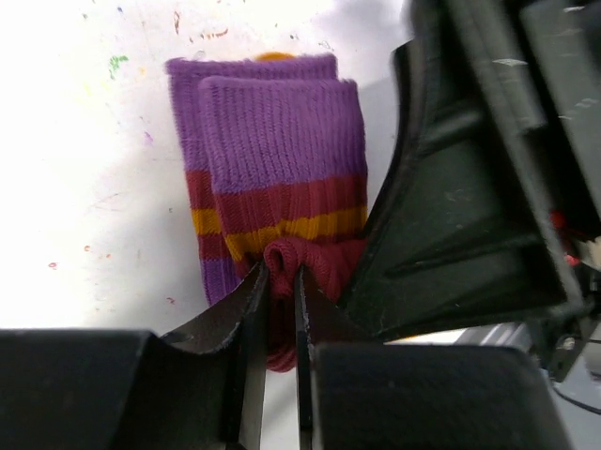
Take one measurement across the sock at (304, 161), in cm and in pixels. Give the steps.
True size: about 6.3 cm
Edges: (211, 179), (363, 151)
Size in pixels = sqrt((363 - 211)^2 + (179 - 151)^2) = 155 px
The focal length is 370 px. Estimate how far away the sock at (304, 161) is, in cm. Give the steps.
Distance from the camera = focal length * true size / size in pixels = 370 * 6.3 / 155 = 15.0 cm
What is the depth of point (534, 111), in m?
0.097
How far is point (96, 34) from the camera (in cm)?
13.6
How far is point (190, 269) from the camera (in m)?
0.152
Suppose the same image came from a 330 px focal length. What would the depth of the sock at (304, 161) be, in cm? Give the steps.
Distance from the camera = focal length * true size / size in pixels = 330 * 6.3 / 155 = 13.4 cm
